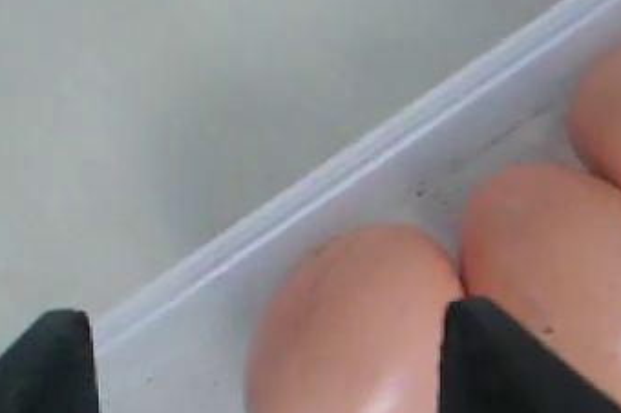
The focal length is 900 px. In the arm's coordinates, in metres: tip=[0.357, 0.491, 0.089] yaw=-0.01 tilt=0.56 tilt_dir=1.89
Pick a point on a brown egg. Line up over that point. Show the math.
Brown egg: pixel (347, 357)
Going straight down, the gripper lands at: (317, 339)
Error right in the image ≈ 0.006 m
Error up in the image ≈ -0.004 m
Image right, in the arm's axes = (cos(yaw), sin(yaw)) = (cos(-0.01), sin(-0.01)) = (1.000, -0.010)
Image up, in the arm's axes = (-sin(yaw), cos(yaw)) = (0.010, 1.000)
Move = error right × image right + error up × image up = 0.006 × (1.000, -0.010) + (-0.004) × (0.010, 1.000) = (0.006, -0.004) m
New position = tip + move = (0.357, 0.491) + (0.006, -0.004) = (0.363, 0.487) m
Distance to move = √(0.006² + (-0.004)²) = 0.007 m
Lined up already (within 0.02 m)? 0.007 < 0.02, so yes
